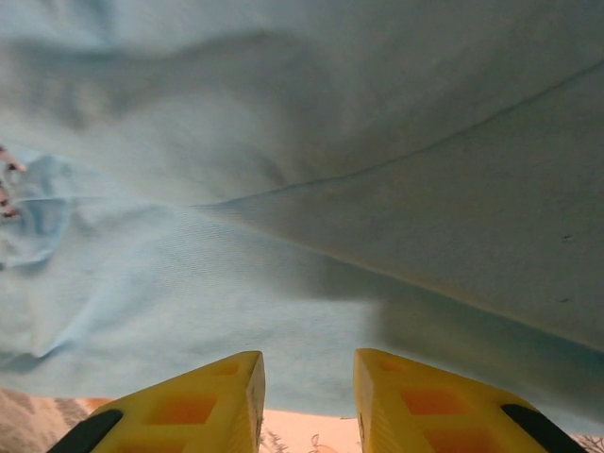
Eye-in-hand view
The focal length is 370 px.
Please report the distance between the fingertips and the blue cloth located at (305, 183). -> 1.8 inches, roughly.
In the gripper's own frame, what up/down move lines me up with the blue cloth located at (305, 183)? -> The gripper should go 1.7 inches up.
